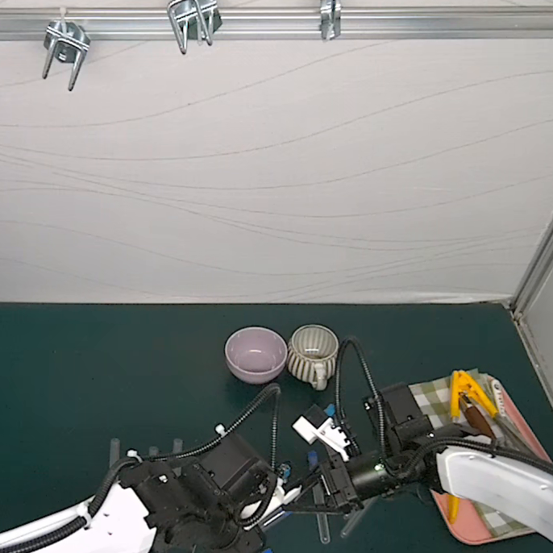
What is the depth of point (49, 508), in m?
0.515
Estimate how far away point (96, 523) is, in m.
0.515
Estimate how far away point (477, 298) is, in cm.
126.9
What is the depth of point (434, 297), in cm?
127.4
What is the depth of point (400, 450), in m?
0.721
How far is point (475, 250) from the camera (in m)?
1.181
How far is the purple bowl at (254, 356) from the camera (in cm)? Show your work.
Physical span: about 11.7 cm
Endpoints: (223, 356), (286, 356)
Span in pixels = 286 - 223 = 63 px
Focal length: about 590 px
Distance from the camera = focal length * physical span / span in pixels = 590 * 11.7 / 63 = 109.6 cm
